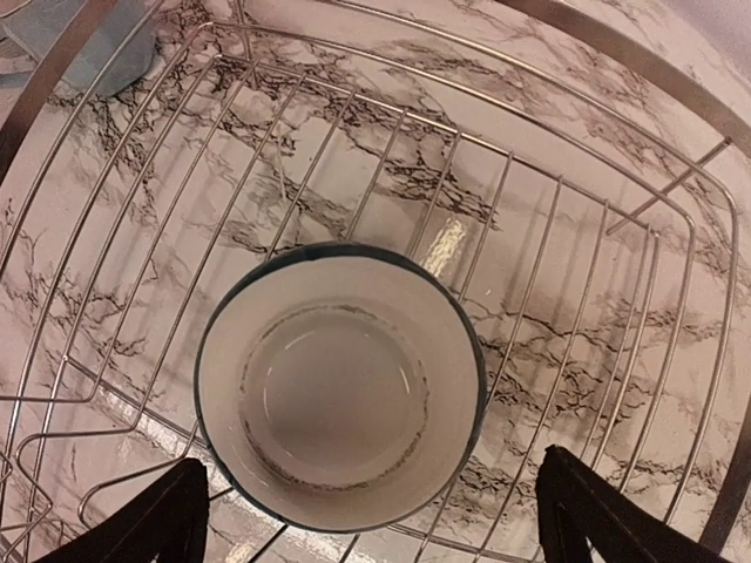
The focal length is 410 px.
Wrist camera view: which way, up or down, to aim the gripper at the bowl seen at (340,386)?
up
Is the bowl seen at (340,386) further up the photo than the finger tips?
yes
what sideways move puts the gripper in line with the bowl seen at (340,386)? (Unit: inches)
left: 0.3
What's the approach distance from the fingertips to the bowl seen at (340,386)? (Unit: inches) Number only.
1.0
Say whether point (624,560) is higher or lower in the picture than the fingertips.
lower
